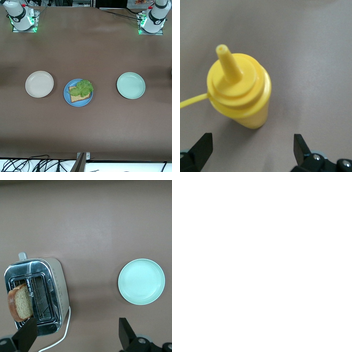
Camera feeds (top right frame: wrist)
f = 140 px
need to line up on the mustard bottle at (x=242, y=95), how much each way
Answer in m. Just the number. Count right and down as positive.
(-0.003, -0.063)

